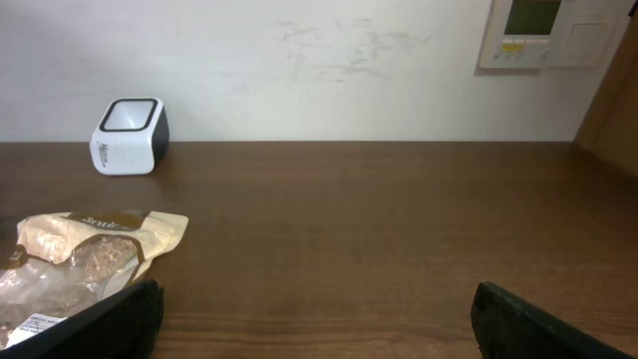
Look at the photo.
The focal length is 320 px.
- How far is the white barcode scanner from where the picture was taken? In inches, please. Format: JSON
- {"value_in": 18.9}
- The white barcode scanner width? In inches, please. Format: JSON
- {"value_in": 4.6}
